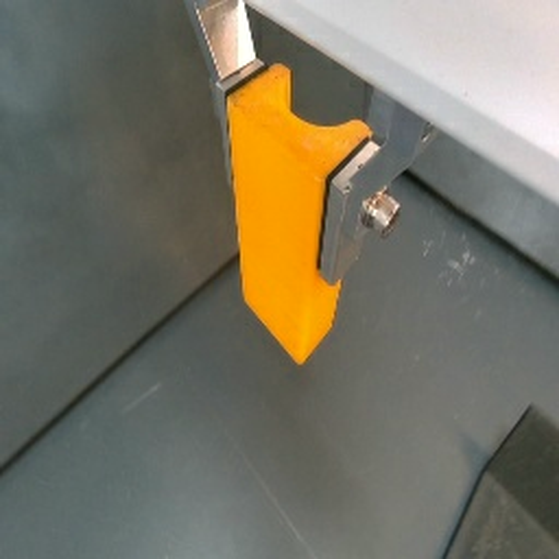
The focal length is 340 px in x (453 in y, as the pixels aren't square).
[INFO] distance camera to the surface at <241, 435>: 9 inches
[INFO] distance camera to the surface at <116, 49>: 9 inches
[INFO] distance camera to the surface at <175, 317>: 10 inches
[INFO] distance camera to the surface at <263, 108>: 5 inches
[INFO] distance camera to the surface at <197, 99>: 10 inches
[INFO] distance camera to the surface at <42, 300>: 8 inches
